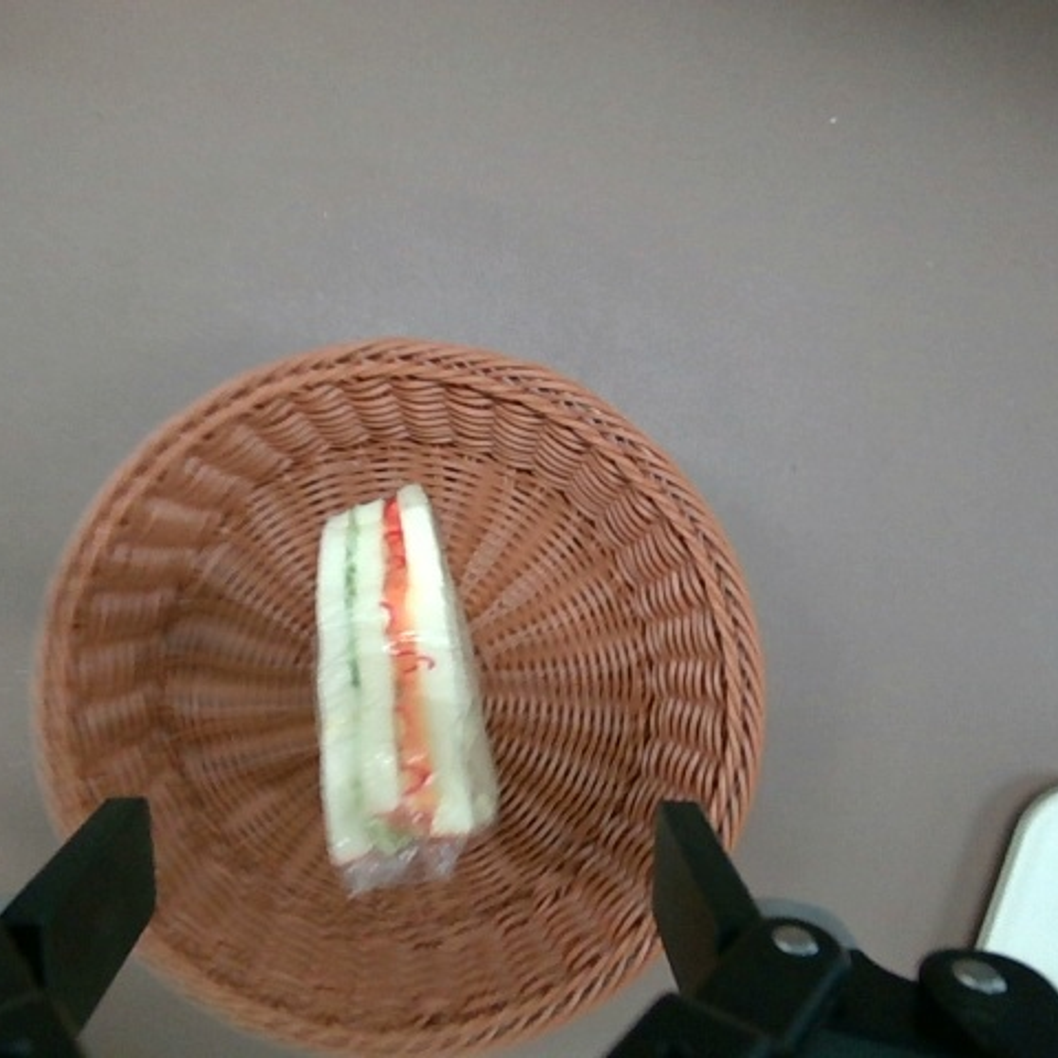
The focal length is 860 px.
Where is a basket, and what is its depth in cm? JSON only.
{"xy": [644, 574], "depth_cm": 36.9}
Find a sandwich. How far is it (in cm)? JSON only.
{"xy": [402, 684], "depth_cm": 29.5}
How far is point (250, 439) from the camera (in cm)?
35.2
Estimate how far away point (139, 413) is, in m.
0.389
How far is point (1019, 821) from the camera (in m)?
0.403
